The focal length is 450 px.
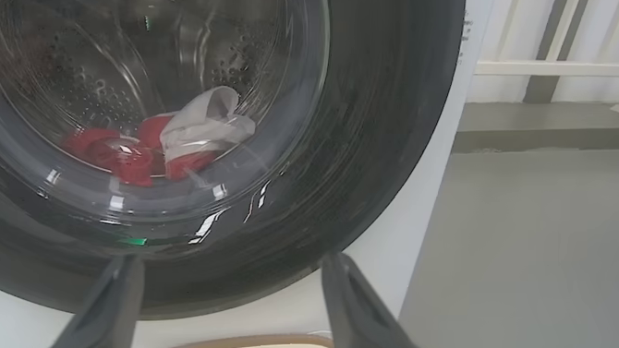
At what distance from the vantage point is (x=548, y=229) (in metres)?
1.165

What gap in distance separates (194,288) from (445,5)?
1.046 ft

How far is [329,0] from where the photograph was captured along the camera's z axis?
1.208ft

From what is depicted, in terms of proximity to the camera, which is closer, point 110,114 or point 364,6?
point 364,6

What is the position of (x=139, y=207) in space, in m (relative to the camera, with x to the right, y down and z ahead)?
(-0.171, 0.034, 0.435)

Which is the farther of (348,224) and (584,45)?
(584,45)

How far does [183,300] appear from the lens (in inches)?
16.57

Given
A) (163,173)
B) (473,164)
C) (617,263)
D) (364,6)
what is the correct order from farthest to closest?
(473,164) > (617,263) > (163,173) > (364,6)

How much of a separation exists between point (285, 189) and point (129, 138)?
19.7cm

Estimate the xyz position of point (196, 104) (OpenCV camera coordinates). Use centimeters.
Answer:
(-12.6, -7.6, 49.6)

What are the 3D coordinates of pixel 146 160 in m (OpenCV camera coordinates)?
(-0.180, -0.015, 0.482)

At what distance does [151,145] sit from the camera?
1.614 feet

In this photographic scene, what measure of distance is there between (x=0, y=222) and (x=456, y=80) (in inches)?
17.01

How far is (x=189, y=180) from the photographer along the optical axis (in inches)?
18.95

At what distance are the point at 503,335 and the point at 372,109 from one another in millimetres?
608

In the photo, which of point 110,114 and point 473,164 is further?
point 473,164

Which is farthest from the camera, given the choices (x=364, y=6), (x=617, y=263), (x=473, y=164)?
(x=473, y=164)

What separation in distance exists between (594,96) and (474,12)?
1.609m

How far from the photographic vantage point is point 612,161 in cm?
161.2

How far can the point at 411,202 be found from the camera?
1.668 ft

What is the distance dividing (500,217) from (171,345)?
0.938 m

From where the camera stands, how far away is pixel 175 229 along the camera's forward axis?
1.374ft

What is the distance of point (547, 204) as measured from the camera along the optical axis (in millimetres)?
1282
